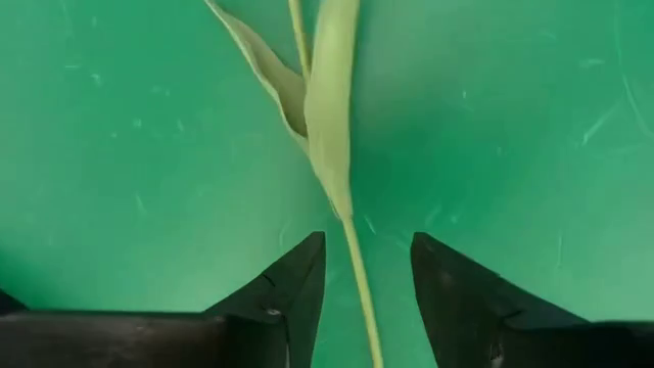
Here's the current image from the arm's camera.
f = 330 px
Prompt: In this photo, does pixel (216,296) lie less than 36 centimetres from the point the shot was taken from?
Response: yes

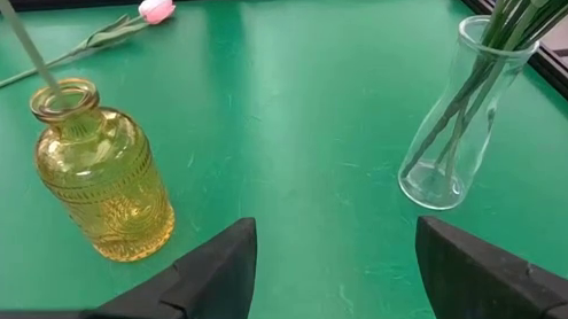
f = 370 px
Prompt: In this photo, does pixel (7,106) lie less than 75 centimetres from the point the shot was taken from?
Response: yes

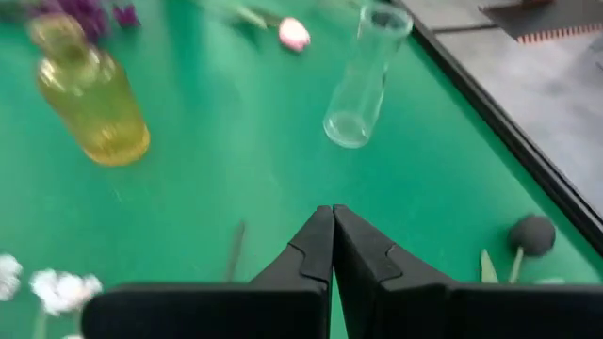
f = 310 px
Prompt: In this photo, does pixel (468,151) lie less than 20 centimetres from the point the shot was taken from?
Response: no

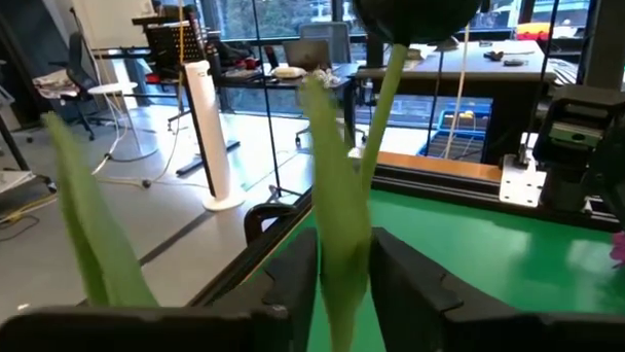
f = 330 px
Prompt: In this photo, does pixel (332,304) lie less than 6 centimetres from the point the shot was taken from?
Response: no

